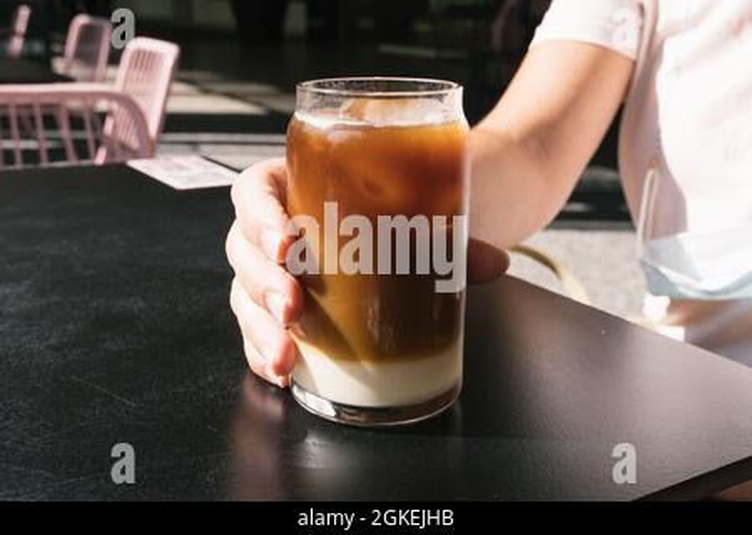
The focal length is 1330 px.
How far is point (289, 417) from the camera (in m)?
0.586
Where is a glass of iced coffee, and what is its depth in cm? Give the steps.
Position in the image: (380, 246)
Endpoints: (380, 79), (380, 423)
Apparent size = 423 - 79 = 344 px
Real size ~ 14.8 cm
Distance = focal length * real size / apparent size = 1330 * 14.8 / 344 = 57.2 cm
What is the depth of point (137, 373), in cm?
62.4
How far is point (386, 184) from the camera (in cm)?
56.1
